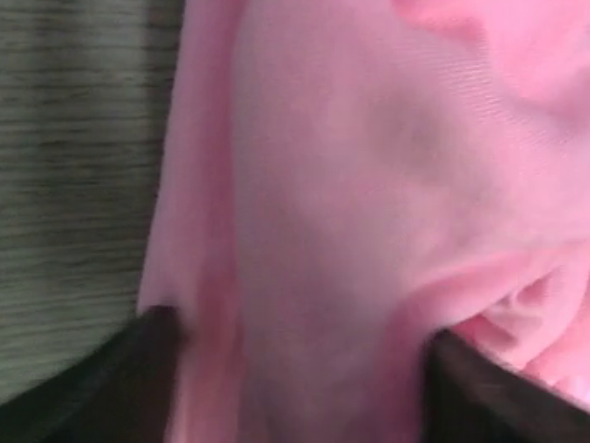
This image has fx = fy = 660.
What is the distance between the spot at pixel [143, 106] and the spot at pixel [439, 166], measured point to point? Report lengths in millimetres. Return JSON. Answer: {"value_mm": 68}
Depth to the spot at pixel [570, 353], please. Report lengths in millimetres. Return JSON. Answer: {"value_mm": 165}
Camera-to-spot at pixel [143, 106] range? Report lengths in millimetres. Return JSON. Answer: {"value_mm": 143}
